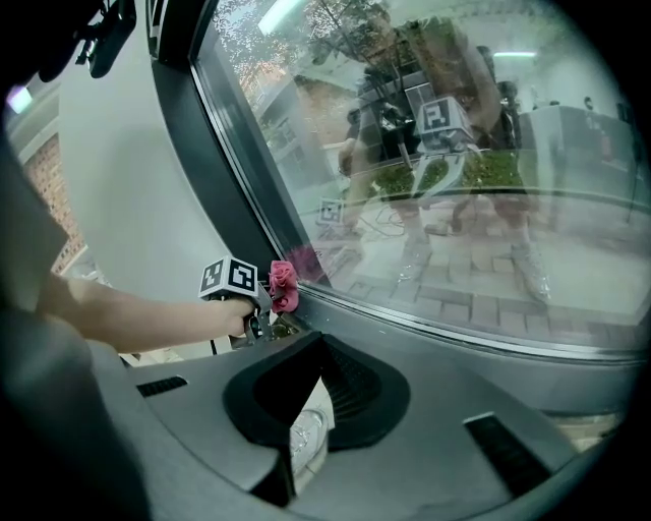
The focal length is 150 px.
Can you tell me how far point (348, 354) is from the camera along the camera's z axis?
0.247ft

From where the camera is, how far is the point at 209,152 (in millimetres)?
250

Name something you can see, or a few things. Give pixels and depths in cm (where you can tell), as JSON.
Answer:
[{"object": "cloth", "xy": [283, 285], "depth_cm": 36.0}, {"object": "glass", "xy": [458, 153]}]

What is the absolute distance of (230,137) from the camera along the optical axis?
0.876 ft

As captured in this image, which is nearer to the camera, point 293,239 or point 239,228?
point 239,228

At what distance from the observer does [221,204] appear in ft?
0.97

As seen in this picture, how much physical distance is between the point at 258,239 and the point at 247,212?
2.83 inches

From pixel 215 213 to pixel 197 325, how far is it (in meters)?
0.24

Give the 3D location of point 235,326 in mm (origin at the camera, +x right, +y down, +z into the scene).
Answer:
(-144, 111, 222)

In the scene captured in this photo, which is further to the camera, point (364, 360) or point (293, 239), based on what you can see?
point (293, 239)

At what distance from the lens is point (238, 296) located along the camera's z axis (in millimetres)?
235

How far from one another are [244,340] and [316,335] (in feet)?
0.70

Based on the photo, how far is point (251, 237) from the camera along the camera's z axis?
0.35 meters

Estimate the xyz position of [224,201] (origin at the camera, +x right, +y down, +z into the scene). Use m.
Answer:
(-0.220, -0.128, 0.297)

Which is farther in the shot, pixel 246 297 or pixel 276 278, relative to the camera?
pixel 276 278

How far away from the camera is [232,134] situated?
10.56 inches

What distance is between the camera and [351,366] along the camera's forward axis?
72 millimetres

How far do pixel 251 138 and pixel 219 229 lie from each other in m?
0.24
